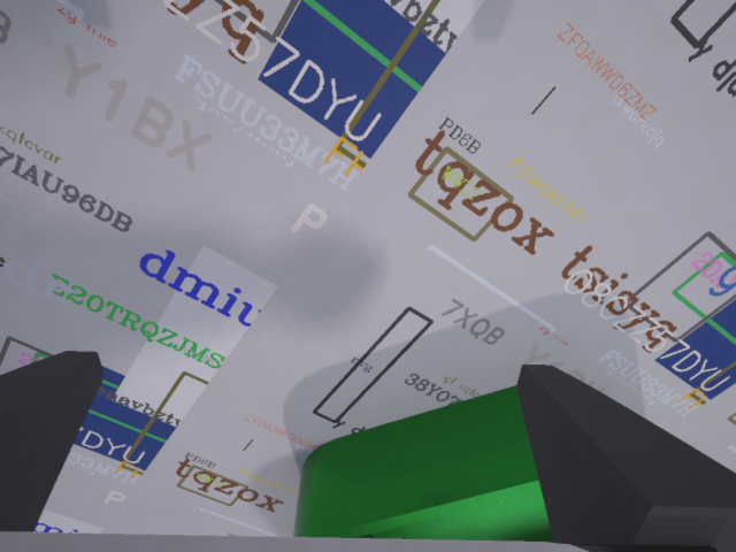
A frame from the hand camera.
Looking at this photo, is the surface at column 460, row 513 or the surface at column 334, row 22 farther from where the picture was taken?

the surface at column 460, row 513

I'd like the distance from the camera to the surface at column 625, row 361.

209 mm

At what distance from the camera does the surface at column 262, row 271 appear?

182 mm

